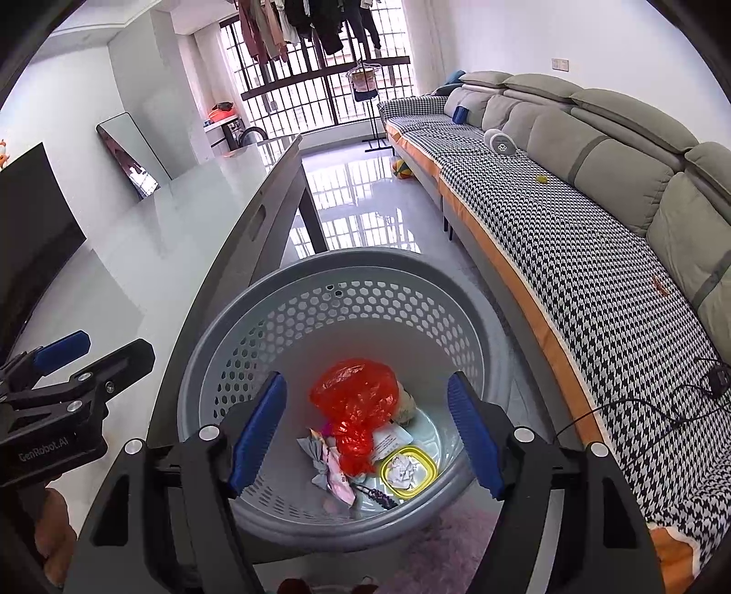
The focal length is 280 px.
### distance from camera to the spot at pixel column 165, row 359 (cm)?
Maybe 19.4 cm.

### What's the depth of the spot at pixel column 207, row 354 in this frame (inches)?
The depth is 9.1 in.

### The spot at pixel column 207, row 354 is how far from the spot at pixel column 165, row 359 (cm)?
About 4.5 cm apart.

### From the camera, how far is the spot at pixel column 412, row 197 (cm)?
Maybe 186.6 cm.

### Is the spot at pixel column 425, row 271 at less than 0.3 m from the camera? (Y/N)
Y

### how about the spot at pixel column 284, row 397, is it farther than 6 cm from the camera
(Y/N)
Y

